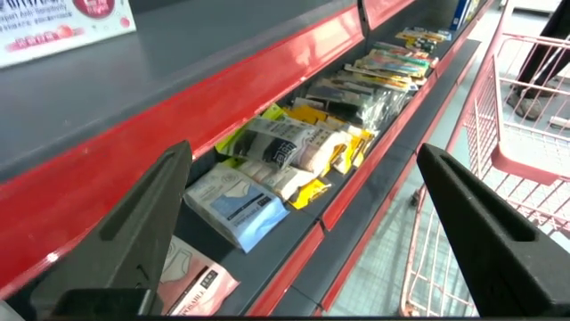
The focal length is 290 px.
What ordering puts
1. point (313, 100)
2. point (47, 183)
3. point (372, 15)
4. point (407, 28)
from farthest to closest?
1. point (407, 28)
2. point (313, 100)
3. point (372, 15)
4. point (47, 183)

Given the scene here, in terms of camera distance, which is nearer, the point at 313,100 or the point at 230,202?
the point at 230,202

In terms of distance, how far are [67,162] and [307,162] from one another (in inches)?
21.55

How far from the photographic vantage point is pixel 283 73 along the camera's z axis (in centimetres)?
24.3

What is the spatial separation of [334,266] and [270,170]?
465mm

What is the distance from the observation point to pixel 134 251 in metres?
0.08

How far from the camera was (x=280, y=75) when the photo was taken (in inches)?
9.49

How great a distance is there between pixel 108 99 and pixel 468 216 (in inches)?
7.20

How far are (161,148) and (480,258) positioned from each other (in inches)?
6.27

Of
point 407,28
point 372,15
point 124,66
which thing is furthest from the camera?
point 407,28

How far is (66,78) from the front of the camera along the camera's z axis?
18.7 centimetres

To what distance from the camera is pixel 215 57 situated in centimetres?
19.9

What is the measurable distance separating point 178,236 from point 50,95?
443 millimetres

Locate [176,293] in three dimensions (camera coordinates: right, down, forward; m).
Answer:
(-0.172, 0.202, 0.462)

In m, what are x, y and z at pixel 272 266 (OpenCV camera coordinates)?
(-0.024, 0.186, 0.542)

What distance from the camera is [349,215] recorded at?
1072 mm

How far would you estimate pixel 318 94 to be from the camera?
87.0 centimetres

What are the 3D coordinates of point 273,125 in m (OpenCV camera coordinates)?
(-0.029, -0.096, 0.702)

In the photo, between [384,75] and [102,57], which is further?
[384,75]

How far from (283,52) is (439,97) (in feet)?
5.37

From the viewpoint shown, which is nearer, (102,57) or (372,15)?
(102,57)

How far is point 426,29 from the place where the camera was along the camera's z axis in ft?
4.48

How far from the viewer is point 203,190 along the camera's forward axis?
2.016ft
